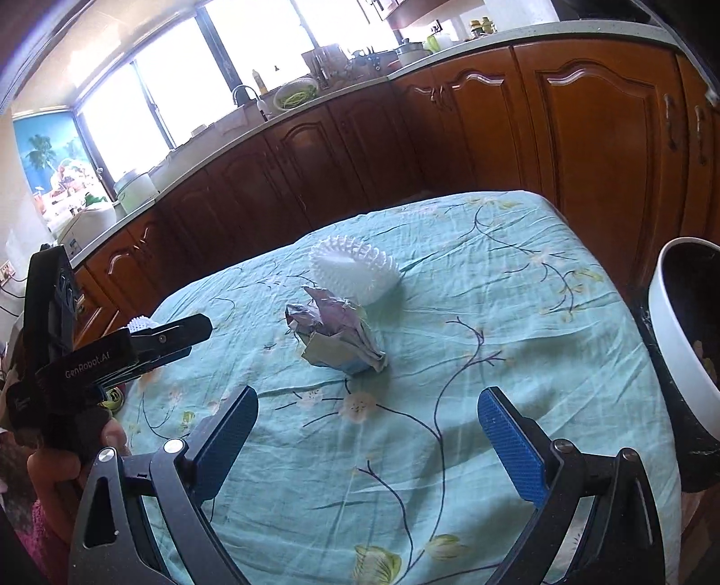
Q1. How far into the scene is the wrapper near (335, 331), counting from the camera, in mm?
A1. 187 mm.

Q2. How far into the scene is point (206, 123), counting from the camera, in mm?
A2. 1438 mm.

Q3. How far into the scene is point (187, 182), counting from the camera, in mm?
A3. 1124 mm.

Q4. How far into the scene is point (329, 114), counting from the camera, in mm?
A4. 1131 mm.

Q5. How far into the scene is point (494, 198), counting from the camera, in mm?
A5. 317 mm.

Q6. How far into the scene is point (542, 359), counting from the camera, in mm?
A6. 155 mm.

